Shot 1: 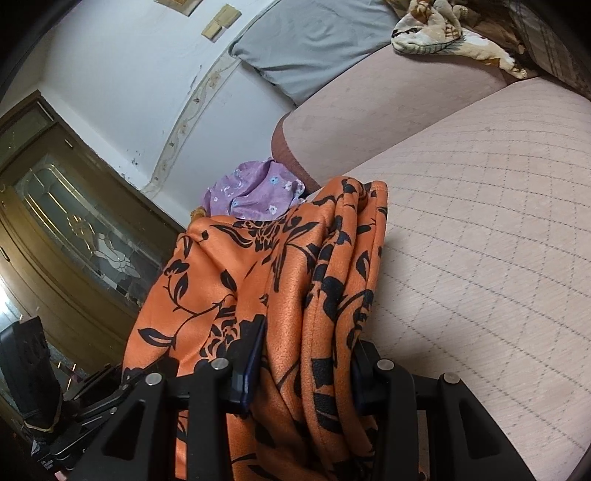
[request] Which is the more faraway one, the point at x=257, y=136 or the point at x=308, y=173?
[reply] point at x=257, y=136
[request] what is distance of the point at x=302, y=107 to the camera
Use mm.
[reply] 550
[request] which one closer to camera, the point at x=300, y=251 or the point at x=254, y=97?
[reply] point at x=300, y=251
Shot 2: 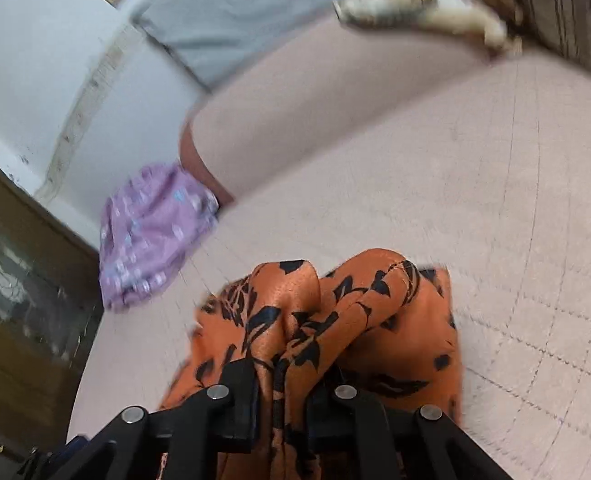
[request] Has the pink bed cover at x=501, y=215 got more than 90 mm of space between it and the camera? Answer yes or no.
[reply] yes
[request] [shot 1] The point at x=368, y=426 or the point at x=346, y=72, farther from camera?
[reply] point at x=346, y=72
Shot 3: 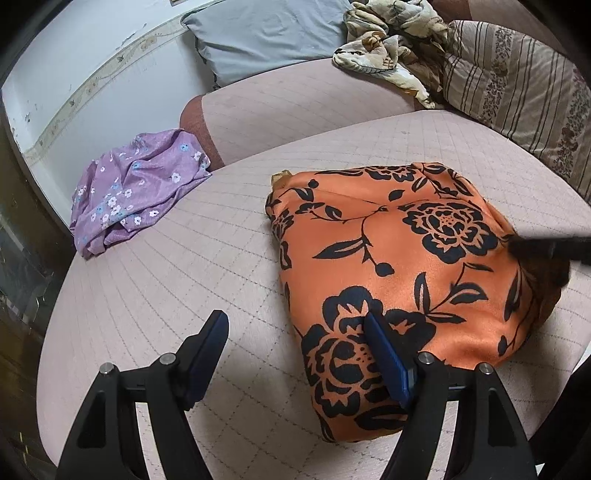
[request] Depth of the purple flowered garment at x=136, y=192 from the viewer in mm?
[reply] 411
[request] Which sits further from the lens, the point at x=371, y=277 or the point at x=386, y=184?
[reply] point at x=386, y=184
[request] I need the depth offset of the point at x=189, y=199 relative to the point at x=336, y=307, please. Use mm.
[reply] 321
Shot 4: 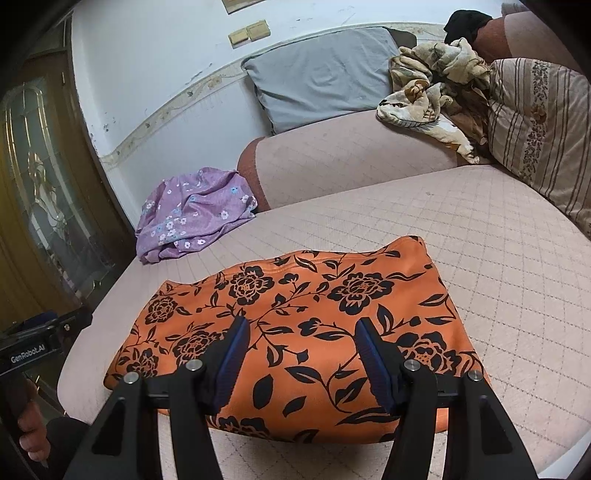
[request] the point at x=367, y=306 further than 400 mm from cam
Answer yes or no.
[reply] no
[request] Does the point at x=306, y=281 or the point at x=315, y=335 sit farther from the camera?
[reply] point at x=306, y=281
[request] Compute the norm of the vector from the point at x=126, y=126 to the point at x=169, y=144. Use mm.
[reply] 356
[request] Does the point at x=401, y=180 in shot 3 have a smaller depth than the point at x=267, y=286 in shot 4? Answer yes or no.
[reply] yes
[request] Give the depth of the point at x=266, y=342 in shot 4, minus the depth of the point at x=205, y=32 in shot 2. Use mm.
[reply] -279
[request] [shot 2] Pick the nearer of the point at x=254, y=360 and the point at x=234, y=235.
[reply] point at x=254, y=360
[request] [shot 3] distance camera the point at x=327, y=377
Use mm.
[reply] 102
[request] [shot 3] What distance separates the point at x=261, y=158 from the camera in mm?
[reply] 497
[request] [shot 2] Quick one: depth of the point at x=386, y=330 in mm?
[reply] 110
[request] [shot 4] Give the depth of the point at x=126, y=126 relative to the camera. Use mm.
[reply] 798
